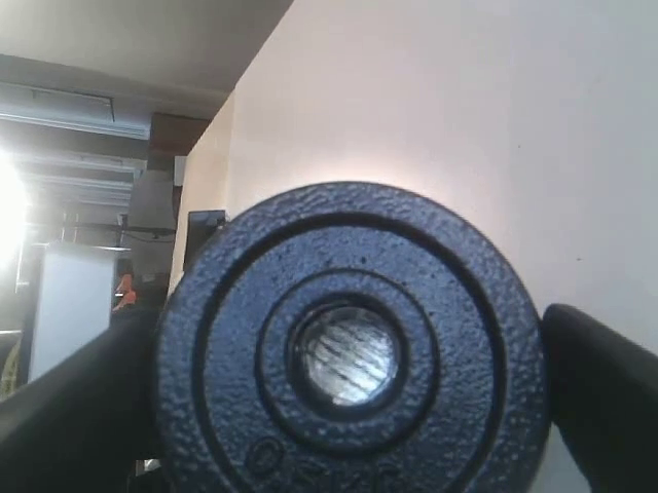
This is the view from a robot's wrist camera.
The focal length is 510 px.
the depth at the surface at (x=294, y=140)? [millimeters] 636
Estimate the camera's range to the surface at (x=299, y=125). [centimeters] 62.6
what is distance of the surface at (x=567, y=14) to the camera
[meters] 0.237
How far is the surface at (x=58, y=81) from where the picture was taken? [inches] 102.3
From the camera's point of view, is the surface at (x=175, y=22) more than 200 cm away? no
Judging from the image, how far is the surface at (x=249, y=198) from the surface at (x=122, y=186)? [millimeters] 4674
